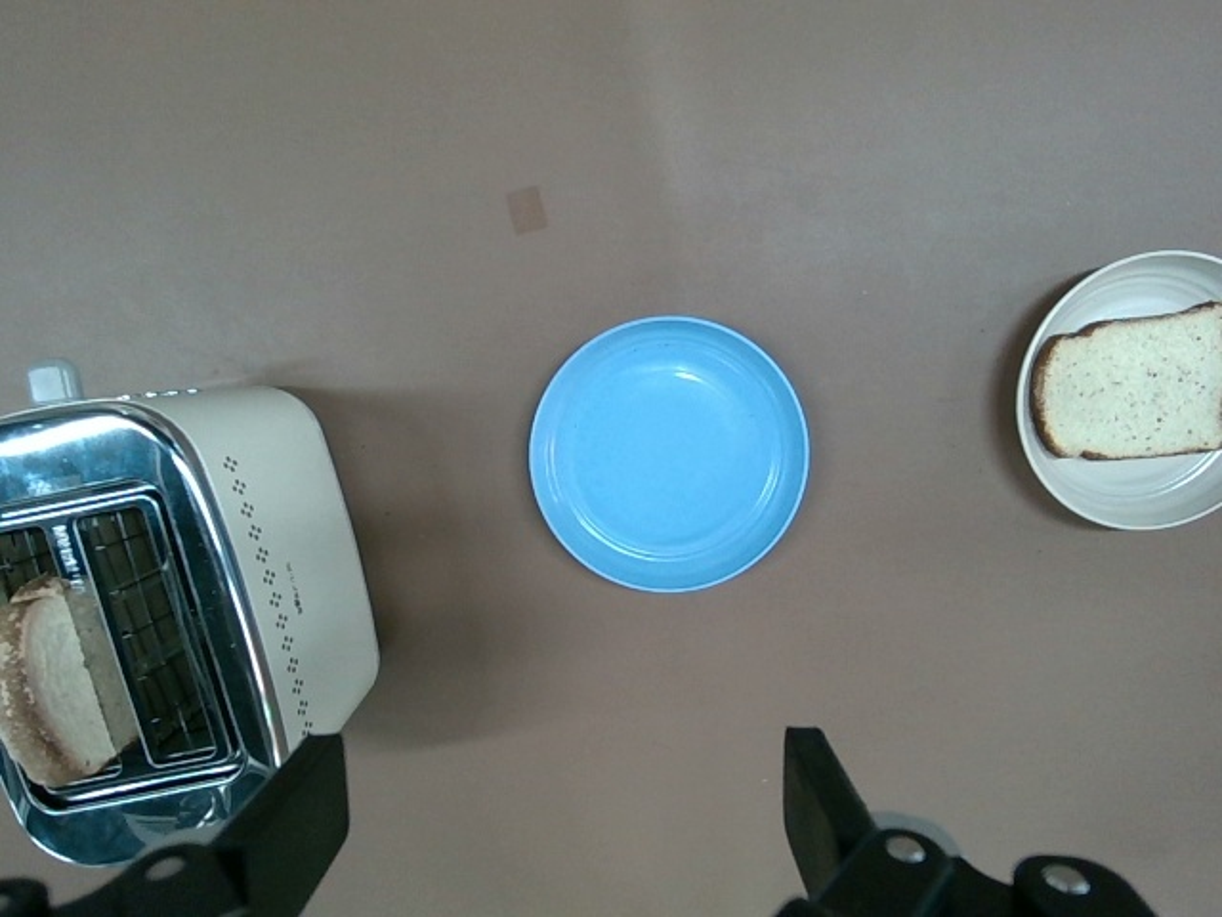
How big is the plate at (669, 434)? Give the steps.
Real size ≈ 20.0 cm
Edges: (529, 454), (808, 454)
Apparent size = 808 − 529 = 279 px
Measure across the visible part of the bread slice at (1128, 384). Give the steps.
Real size ≈ 10.1 cm
Edges: (1123, 319), (1134, 458)
Apparent size = √((1134 − 1123)² + (458 − 319)²) = 139 px
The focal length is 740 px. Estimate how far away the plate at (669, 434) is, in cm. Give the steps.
Depth = focal length × real size ÷ apparent size = 740 × 20.0 ÷ 279 = 53.0 cm
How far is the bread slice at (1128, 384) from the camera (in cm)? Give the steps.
Depth = focal length × real size ÷ apparent size = 740 × 10.1 ÷ 139 = 53.8 cm
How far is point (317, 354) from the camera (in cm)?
53.8
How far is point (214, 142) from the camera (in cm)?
51.5
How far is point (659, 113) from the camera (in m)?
0.514
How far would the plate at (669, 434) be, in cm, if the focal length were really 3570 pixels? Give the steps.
Depth = focal length × real size ÷ apparent size = 3570 × 20.0 ÷ 279 = 255.9 cm
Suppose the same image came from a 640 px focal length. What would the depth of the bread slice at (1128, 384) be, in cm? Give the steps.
Depth = focal length × real size ÷ apparent size = 640 × 10.1 ÷ 139 = 46.5 cm
